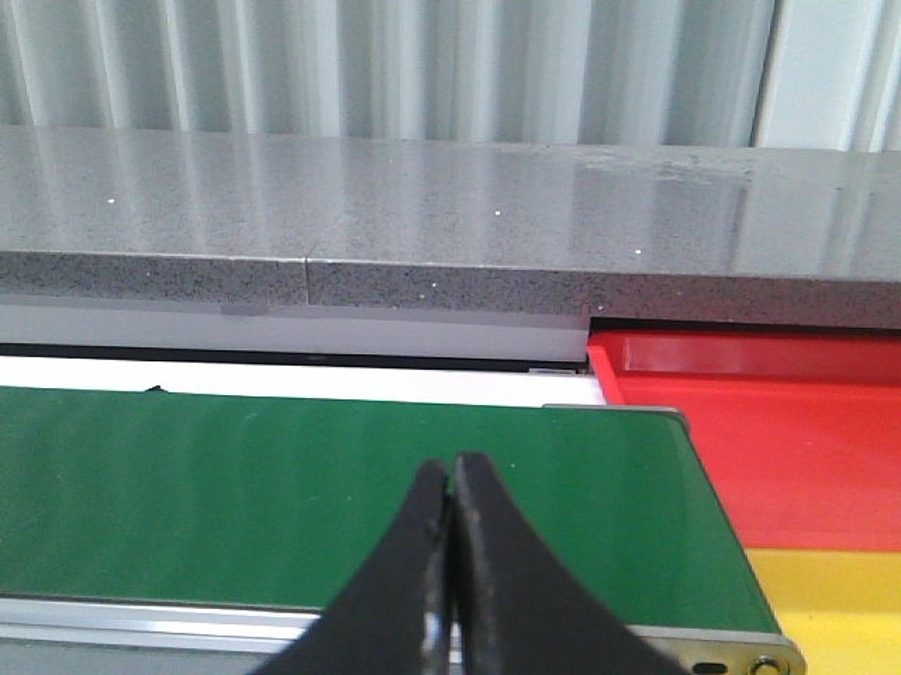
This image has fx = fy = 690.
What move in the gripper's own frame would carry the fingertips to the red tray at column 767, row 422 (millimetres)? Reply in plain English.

Using the gripper's own axes, the move from the fingertips to the red tray at column 767, row 422 is 224 mm right, 172 mm down and 346 mm forward.

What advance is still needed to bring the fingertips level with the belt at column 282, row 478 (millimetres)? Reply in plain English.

The along-axis distance from the fingertips to the belt at column 282, row 478 works out to 177 mm.

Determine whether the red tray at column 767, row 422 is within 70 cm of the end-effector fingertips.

yes

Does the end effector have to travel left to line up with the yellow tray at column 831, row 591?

no

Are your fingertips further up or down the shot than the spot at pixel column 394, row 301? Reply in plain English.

The fingertips are further down in the shot.

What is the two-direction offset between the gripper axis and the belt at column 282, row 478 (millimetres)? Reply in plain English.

To center the belt at column 282, row 478 on the tool axis, the gripper moves 80 mm left and 110 mm down.

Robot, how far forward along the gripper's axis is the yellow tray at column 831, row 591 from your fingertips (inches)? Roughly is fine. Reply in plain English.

To be level with the yellow tray at column 831, row 591, the gripper must still advance 7 in.

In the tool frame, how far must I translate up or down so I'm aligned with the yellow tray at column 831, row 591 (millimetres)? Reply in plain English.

For the arm to point straight at the yellow tray at column 831, row 591, its up/down shift in the gripper's frame is 170 mm down.

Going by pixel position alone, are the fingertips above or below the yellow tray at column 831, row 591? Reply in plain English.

In the photo, the fingertips are above the yellow tray at column 831, row 591.

